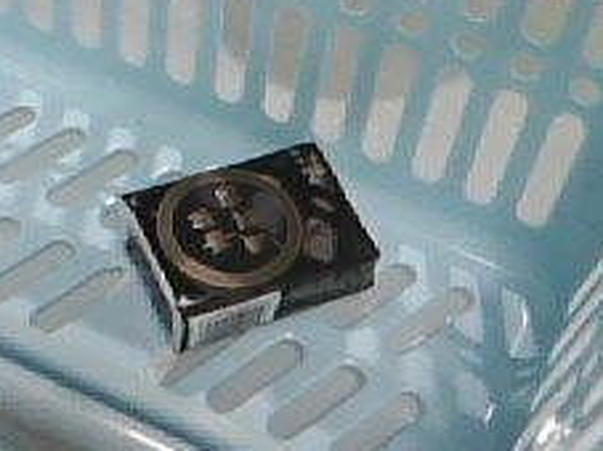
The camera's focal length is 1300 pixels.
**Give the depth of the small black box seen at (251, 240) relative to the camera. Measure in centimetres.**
42.8 centimetres.

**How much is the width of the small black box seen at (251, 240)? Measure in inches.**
2.8 inches.

